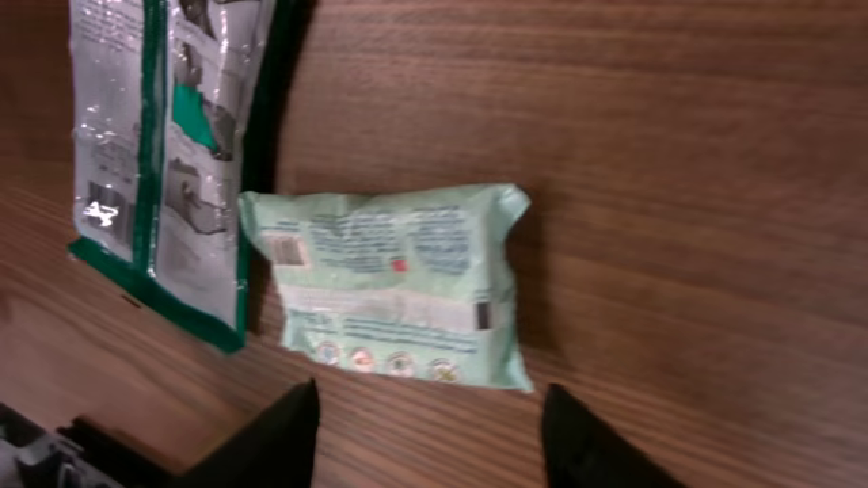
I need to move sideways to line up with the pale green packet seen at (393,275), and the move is 0.014 m left.
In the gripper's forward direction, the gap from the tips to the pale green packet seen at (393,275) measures 0.073 m.
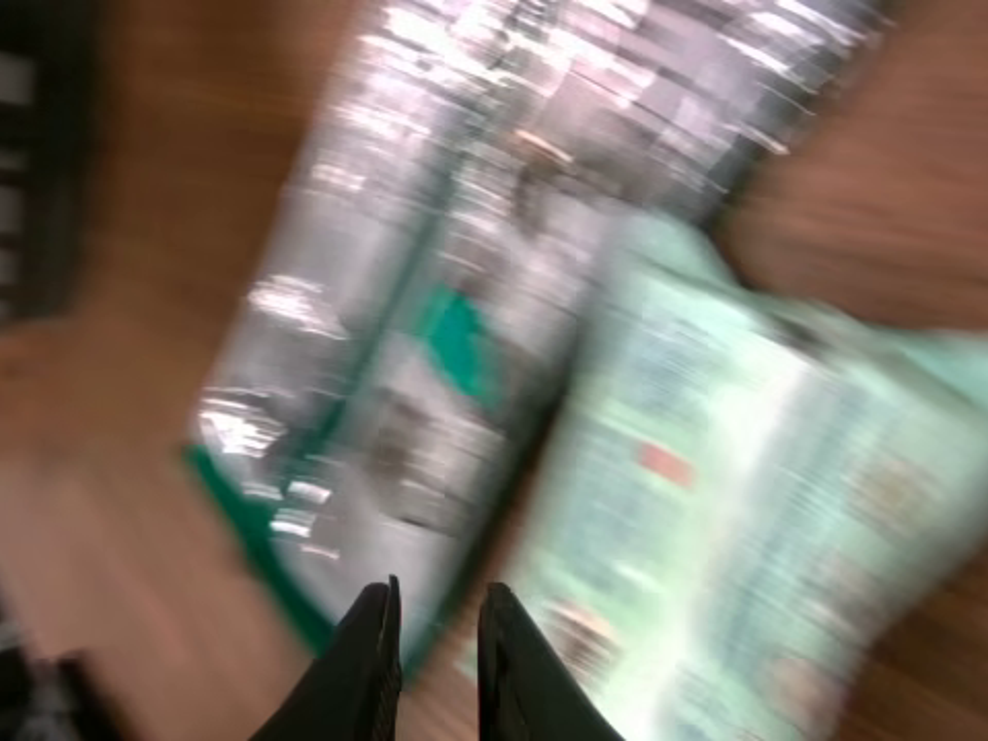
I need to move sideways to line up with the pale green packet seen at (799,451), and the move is 0.070 m right.
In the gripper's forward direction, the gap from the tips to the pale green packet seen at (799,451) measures 0.040 m.
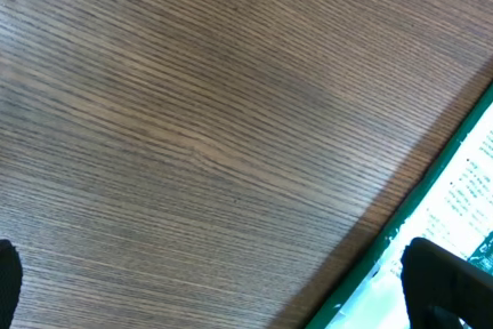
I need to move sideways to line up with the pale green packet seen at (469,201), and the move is 0.147 m right.
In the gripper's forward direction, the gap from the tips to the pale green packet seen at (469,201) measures 0.100 m.
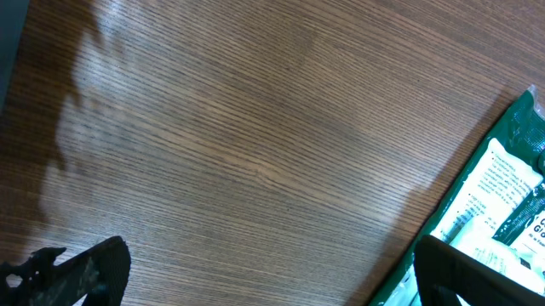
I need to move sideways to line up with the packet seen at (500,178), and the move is 0.166 m right.
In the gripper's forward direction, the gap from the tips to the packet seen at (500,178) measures 0.101 m.
